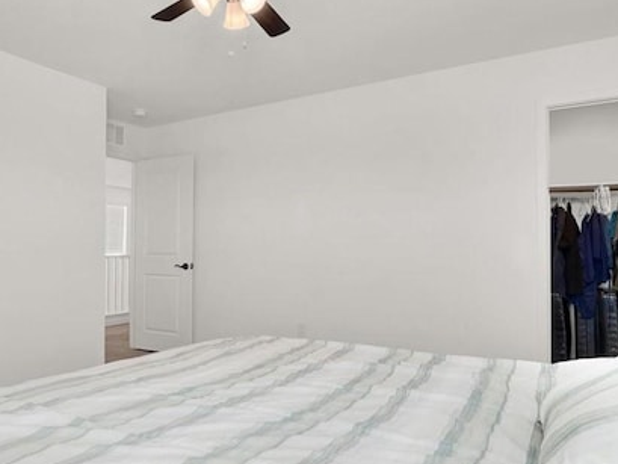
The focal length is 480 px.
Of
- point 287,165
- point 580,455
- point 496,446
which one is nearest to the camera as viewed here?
point 580,455

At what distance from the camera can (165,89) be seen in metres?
3.84

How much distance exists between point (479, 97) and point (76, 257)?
3.19 metres

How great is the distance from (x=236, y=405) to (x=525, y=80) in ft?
9.97

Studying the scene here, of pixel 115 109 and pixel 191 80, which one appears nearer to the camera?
pixel 191 80

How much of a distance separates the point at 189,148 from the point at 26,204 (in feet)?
6.05

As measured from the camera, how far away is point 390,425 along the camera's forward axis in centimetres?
123

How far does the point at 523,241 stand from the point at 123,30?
2.91 metres

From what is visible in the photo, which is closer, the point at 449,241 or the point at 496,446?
the point at 496,446

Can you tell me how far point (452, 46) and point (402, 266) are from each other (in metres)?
1.57

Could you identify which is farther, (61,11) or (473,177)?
(473,177)

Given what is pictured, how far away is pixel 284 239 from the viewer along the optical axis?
13.8 feet

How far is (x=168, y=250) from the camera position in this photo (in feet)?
15.5

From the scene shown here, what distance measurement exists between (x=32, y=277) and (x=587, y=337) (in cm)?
455

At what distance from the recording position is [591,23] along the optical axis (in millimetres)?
2971

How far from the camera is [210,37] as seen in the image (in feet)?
9.71

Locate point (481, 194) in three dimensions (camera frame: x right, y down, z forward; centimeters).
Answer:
(120, -26, 350)

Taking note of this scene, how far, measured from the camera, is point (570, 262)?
4.42 metres

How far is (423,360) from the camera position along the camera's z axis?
199 cm

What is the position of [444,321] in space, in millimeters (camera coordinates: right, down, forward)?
(974, 652, 3564)

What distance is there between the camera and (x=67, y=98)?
345cm

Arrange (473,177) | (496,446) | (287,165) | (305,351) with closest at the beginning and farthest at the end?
1. (496,446)
2. (305,351)
3. (473,177)
4. (287,165)

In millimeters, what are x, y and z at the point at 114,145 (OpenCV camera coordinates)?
(-1984, -872, 4672)
